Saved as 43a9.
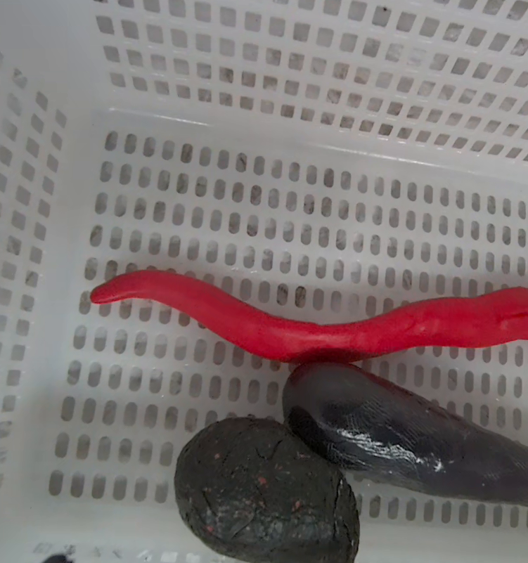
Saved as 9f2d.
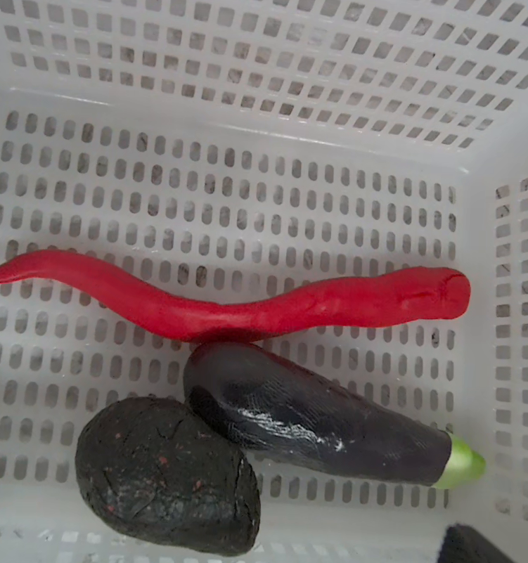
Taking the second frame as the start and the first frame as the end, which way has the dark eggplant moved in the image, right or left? right
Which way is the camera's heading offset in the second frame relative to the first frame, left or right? right
